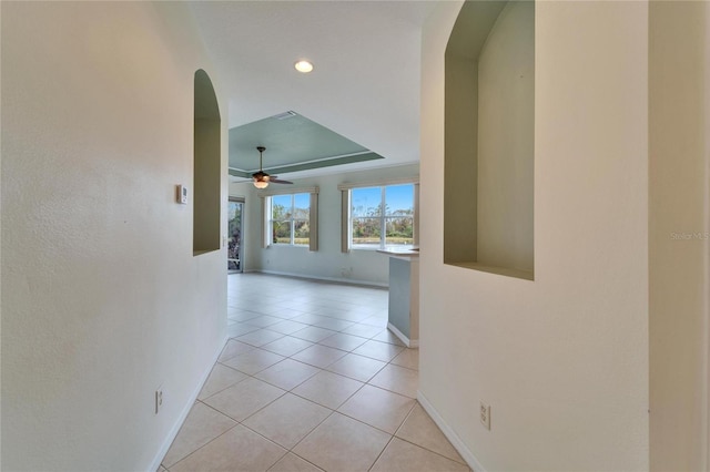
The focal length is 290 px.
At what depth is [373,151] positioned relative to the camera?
5301mm

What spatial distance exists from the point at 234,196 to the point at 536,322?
8284mm

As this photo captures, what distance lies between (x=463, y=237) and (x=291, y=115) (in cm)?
311

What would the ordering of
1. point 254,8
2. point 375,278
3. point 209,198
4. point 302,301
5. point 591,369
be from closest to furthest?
point 591,369 → point 254,8 → point 209,198 → point 302,301 → point 375,278

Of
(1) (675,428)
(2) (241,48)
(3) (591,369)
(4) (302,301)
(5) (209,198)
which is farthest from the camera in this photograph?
(4) (302,301)

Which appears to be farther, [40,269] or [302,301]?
[302,301]

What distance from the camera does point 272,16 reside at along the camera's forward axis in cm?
187

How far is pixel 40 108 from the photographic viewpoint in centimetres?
73

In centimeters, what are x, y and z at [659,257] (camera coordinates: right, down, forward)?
(70, 5, 67)

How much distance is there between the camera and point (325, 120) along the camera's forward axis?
144 inches

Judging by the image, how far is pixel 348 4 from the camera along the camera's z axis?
70.7 inches

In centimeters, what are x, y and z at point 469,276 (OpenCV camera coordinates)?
(57, 20, 144)

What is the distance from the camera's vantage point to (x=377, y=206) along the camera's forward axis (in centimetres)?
670

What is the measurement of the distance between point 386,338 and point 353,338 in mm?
372

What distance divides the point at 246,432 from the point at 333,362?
103 cm

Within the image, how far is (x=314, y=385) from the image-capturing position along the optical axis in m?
2.23

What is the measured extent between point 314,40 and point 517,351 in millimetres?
2301

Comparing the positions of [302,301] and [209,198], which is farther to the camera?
[302,301]

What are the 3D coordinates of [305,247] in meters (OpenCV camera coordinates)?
(-1.32, 0.31, 7.77)

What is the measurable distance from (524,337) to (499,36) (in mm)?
1583

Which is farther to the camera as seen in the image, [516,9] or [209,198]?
[209,198]

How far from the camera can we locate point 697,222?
0.63m

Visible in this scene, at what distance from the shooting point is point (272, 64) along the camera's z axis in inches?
95.0
